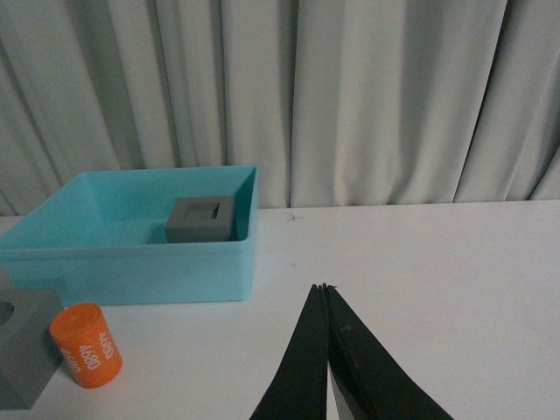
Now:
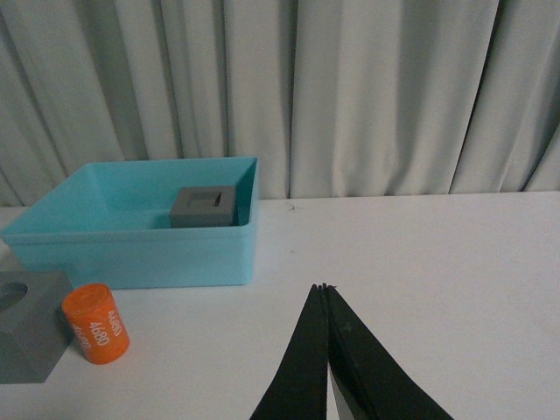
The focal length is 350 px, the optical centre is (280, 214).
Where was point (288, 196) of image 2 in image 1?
[288, 205]
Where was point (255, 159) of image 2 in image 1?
[254, 168]
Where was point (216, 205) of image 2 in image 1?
[214, 217]
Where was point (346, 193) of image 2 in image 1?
[347, 202]
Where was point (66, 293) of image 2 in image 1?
[56, 312]
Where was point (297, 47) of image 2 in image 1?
[297, 53]
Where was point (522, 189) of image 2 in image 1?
[528, 198]
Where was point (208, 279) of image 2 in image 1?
[205, 295]
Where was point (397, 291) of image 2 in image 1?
[402, 307]
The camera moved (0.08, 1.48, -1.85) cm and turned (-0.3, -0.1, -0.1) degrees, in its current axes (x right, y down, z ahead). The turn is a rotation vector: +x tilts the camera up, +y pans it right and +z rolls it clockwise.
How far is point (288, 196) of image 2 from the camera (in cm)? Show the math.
Match in image 1: (288, 205)
Lens distortion: small
Without the rotation = (288, 205) rotated by (0.3, 0.1, 0.1) degrees = (289, 203)
Parallax in y = 203 − 196 = 7 px, too small to triangulate
Depth ≈ 71.2 cm
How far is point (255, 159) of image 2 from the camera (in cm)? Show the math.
Match in image 1: (254, 168)
Lens distortion: small
Without the rotation = (254, 168) rotated by (0.3, 0.1, 0.1) degrees = (255, 166)
Parallax in y = 166 − 159 = 7 px, too small to triangulate
Depth ≈ 62.8 cm
